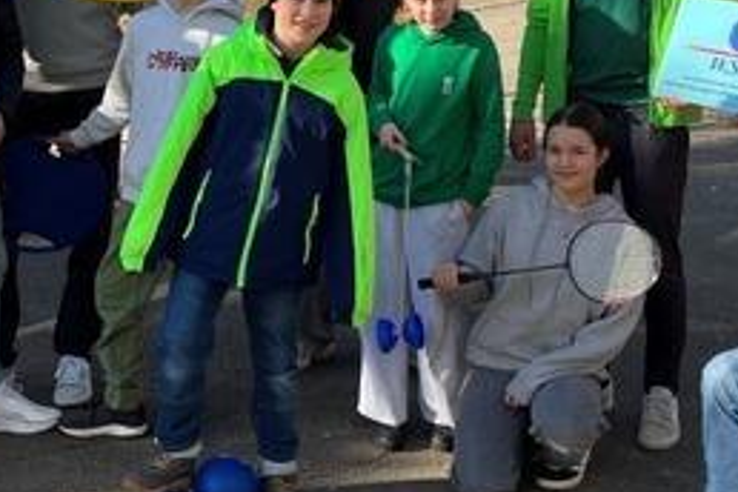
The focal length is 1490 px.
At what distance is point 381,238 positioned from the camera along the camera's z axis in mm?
5376

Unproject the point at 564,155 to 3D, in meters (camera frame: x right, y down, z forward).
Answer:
(0.66, -0.31, 5.07)

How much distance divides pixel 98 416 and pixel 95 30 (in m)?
1.44

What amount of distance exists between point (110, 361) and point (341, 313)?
111cm

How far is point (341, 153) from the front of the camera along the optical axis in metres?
4.70

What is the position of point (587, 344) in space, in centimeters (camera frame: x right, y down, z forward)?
(73, 33, 511)

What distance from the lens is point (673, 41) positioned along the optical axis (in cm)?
479

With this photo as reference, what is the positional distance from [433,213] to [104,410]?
142 cm

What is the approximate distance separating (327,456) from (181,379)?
866 mm

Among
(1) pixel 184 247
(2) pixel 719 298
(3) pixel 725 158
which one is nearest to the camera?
(1) pixel 184 247

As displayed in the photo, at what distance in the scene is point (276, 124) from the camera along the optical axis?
458cm

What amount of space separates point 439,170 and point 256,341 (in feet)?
3.26

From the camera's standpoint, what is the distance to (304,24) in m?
4.54

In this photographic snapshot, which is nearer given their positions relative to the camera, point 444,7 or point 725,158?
point 444,7

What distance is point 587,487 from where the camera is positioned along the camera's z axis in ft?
17.1

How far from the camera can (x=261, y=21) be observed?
4693 millimetres

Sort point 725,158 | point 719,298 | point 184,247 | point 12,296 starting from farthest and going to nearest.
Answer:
point 725,158, point 719,298, point 12,296, point 184,247

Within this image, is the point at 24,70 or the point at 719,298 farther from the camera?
the point at 719,298

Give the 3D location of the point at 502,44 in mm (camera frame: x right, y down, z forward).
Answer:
(1743, -2646, 19572)

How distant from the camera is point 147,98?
5.15 metres

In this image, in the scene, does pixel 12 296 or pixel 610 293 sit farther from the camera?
pixel 12 296

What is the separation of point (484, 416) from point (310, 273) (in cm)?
81

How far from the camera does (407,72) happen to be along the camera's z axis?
5.19 m
